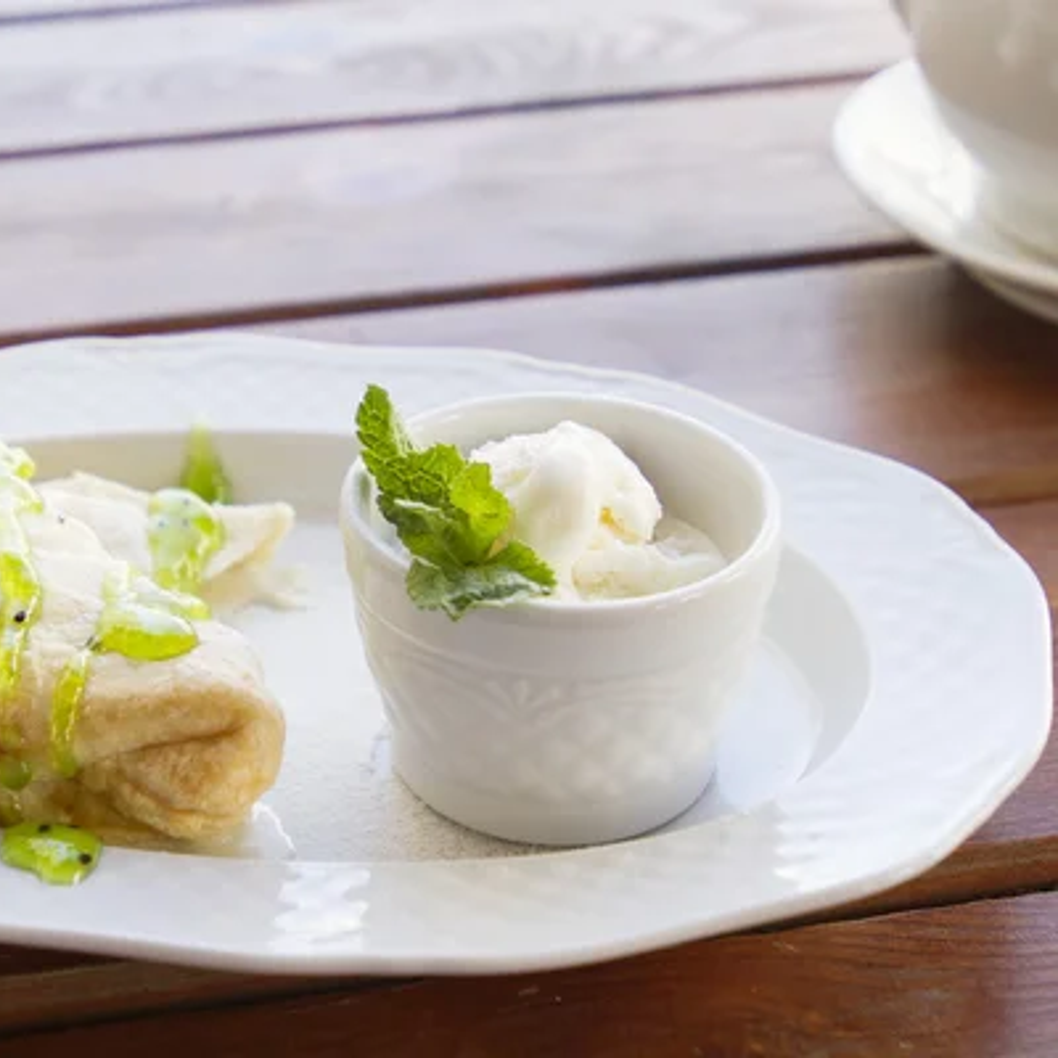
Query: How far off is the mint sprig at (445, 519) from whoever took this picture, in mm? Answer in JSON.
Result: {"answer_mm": 595}
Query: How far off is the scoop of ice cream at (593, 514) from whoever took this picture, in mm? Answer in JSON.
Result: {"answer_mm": 603}
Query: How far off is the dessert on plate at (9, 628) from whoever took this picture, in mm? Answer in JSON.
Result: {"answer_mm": 603}
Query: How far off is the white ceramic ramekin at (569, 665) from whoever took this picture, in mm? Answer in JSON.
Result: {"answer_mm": 594}
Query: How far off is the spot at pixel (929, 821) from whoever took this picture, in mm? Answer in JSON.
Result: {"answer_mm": 580}
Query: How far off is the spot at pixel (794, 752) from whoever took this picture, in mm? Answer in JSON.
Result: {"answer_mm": 642}
